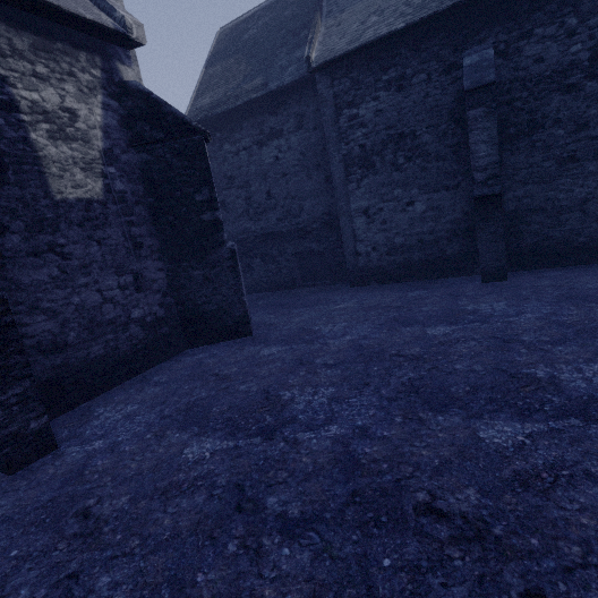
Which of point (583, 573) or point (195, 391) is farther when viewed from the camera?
point (195, 391)

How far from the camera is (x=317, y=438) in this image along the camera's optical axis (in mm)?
4132

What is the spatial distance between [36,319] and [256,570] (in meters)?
5.56

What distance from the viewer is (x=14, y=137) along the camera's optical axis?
592 cm

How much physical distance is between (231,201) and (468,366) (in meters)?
11.9

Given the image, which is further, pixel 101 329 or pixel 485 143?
pixel 485 143

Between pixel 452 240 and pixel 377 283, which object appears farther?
pixel 377 283

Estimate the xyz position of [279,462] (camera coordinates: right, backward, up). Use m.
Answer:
(-0.22, -3.83, -1.74)

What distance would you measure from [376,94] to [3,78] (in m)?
8.97

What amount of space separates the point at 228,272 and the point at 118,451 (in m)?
4.81

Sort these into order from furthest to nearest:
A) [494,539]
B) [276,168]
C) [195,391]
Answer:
[276,168]
[195,391]
[494,539]

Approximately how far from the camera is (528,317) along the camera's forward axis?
665cm

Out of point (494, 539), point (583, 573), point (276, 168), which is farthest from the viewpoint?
point (276, 168)

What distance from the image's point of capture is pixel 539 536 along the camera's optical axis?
8.28ft

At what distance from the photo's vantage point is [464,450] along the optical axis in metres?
3.51

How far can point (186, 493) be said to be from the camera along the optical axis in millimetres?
3616

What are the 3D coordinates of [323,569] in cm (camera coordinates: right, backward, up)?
(17, -256, -192)

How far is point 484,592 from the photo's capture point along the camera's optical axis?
2.23 m

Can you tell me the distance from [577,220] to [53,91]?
12.0 meters

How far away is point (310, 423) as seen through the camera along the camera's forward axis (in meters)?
4.49

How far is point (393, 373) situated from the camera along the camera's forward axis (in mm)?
5438

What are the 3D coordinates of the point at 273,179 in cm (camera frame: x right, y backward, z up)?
(-98, -1368, 449)

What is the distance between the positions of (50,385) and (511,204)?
1146 centimetres
